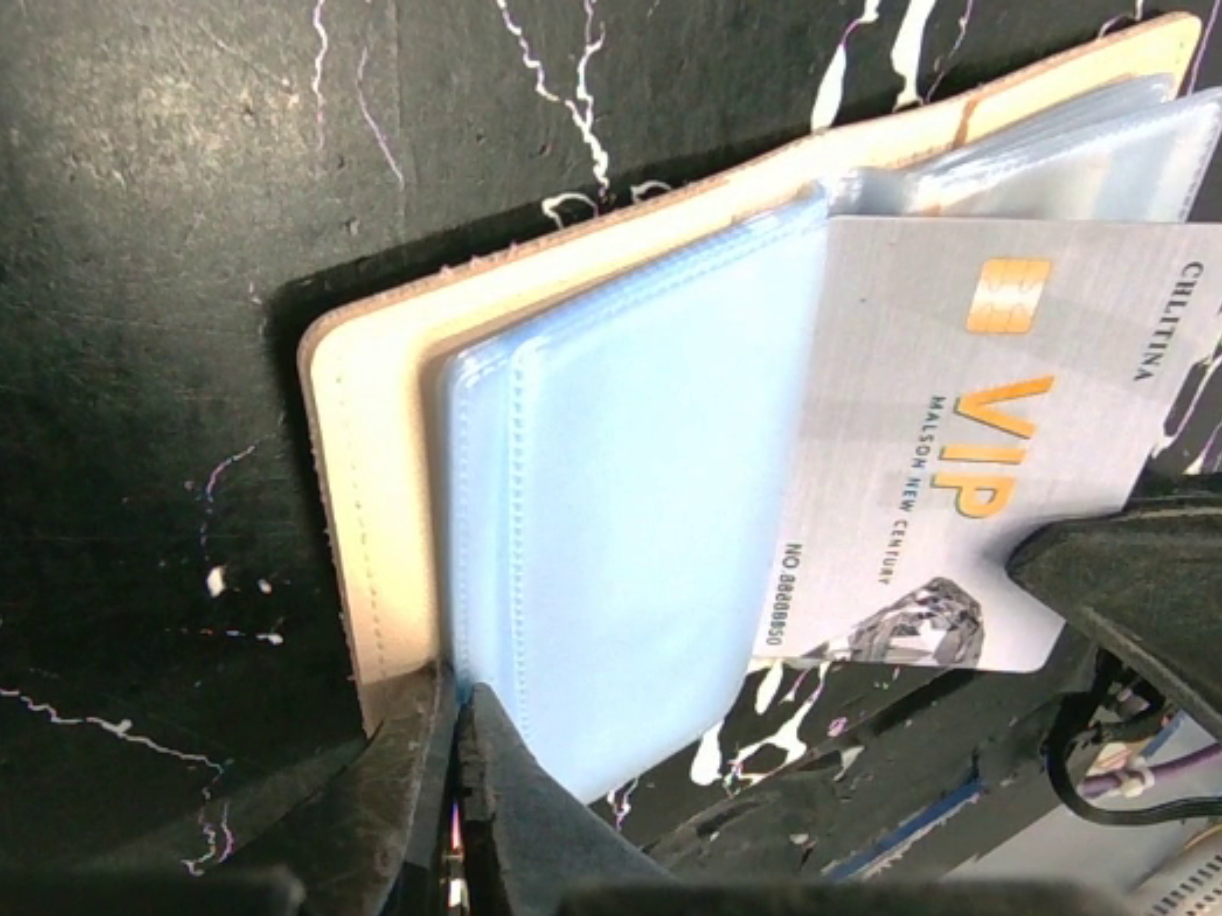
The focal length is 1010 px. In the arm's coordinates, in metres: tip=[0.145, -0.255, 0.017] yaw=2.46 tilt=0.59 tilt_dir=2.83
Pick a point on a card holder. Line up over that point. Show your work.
Card holder: pixel (365, 468)
Spot straight below the gripper: (434, 673)
Error right in the picture ≈ -0.012 m
Error up in the picture ≈ 0.045 m
Picture right, in the arm's axes = (cos(yaw), sin(yaw)) = (cos(2.46), sin(2.46)) = (-0.777, 0.630)
Picture up, in the arm's axes = (-sin(yaw), cos(yaw)) = (-0.630, -0.777)
Move = error right × picture right + error up × picture up = -0.012 × (-0.777, 0.630) + 0.045 × (-0.630, -0.777) = (-0.019, -0.043) m
New position = tip + move = (0.145, -0.255) + (-0.019, -0.043) = (0.126, -0.298) m
Distance to move = √((-0.019)² + (-0.043)²) = 0.047 m
Lined up before moving (within 0.02 m)? 0.047 ≥ 0.02, so no
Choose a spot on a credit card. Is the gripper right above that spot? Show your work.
Credit card: pixel (989, 421)
Spot straight below the gripper: (434, 673)
Error right in the picture ≈ 0.081 m
Error up in the picture ≈ 0.031 m
Picture right, in the arm's axes = (cos(yaw), sin(yaw)) = (cos(2.46), sin(2.46)) = (-0.777, 0.630)
Picture up, in the arm's axes = (-sin(yaw), cos(yaw)) = (-0.630, -0.777)
Move = error right × picture right + error up × picture up = 0.081 × (-0.777, 0.630) + 0.031 × (-0.630, -0.777) = (-0.082, 0.027) m
New position = tip + move = (0.145, -0.255) + (-0.082, 0.027) = (0.063, -0.228) m
Distance to move = √((-0.082)² + 0.027²) = 0.086 m
Lined up (within 0.02 m)? 0.086 ≥ 0.02, so no
